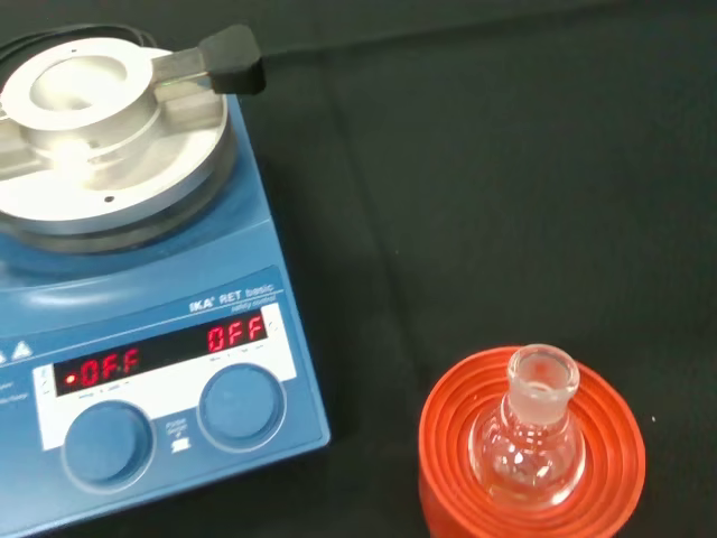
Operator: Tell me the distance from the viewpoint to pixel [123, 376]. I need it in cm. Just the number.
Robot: 32.9
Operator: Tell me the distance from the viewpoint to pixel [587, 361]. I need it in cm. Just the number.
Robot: 37.3
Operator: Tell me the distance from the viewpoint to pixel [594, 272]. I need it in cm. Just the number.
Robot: 41.2
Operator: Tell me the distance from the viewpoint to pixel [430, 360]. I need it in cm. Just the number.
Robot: 37.8
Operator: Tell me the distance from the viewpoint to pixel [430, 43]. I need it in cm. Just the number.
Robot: 56.9
